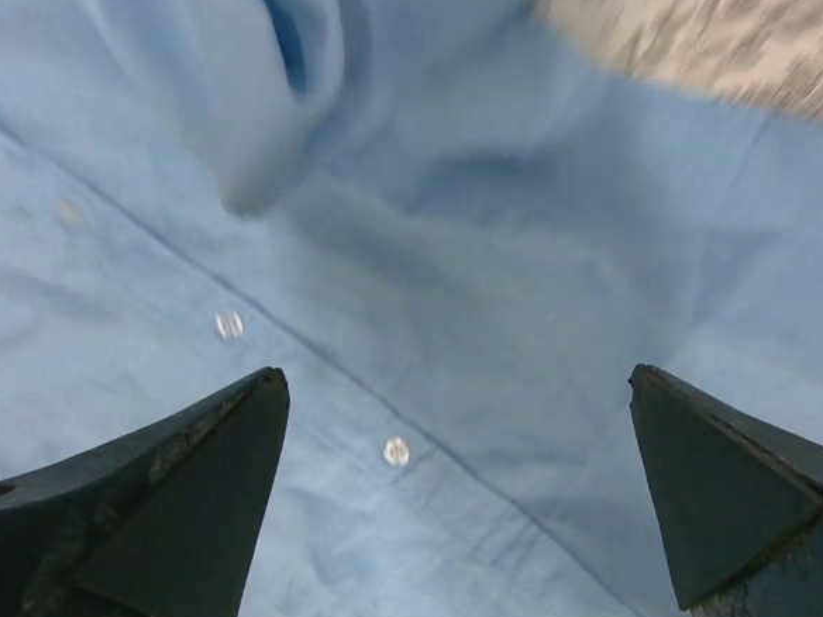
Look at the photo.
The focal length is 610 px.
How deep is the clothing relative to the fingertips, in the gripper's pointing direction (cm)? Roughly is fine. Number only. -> 11
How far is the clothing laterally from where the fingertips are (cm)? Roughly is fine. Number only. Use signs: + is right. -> 3
